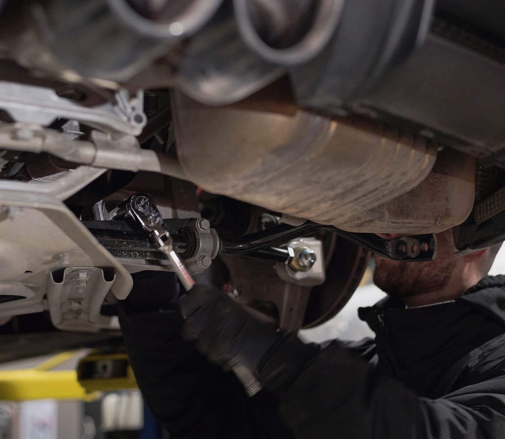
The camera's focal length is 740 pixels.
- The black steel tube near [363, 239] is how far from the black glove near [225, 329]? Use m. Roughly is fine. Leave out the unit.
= 0.21
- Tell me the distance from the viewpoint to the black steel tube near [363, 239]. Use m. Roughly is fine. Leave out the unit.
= 0.95
